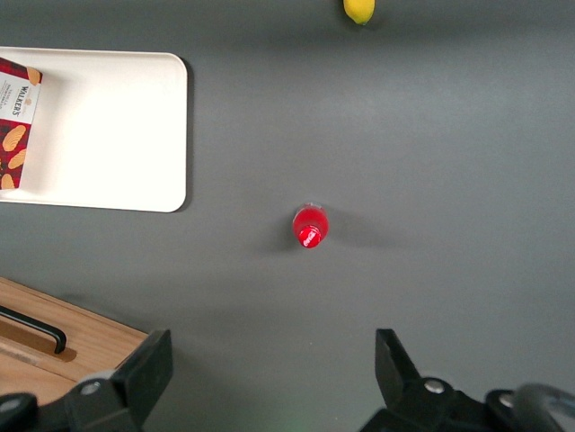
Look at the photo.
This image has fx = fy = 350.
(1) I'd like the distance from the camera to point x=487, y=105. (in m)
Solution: 0.560 m
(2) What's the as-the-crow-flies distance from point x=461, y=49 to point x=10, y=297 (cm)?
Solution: 86.6 cm
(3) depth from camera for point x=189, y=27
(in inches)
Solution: 22.7 in
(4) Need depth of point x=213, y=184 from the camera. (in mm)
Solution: 596 mm
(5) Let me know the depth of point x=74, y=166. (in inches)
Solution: 23.6 in
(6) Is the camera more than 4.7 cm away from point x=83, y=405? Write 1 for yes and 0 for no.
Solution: 1
